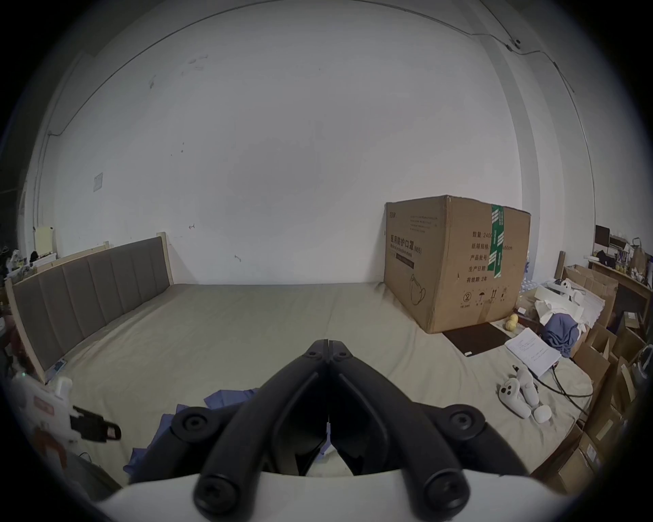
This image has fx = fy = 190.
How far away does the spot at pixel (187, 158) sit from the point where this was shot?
approximately 96 cm
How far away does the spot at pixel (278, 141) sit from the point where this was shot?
approximately 99 cm
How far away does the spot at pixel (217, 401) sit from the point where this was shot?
approximately 33 cm
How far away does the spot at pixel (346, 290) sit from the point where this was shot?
approximately 106 cm
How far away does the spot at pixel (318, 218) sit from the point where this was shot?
approximately 111 cm
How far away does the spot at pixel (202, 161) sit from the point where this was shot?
approximately 98 cm
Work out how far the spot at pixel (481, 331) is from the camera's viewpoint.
approximately 57 cm
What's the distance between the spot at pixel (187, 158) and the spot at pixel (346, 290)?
approximately 135 cm
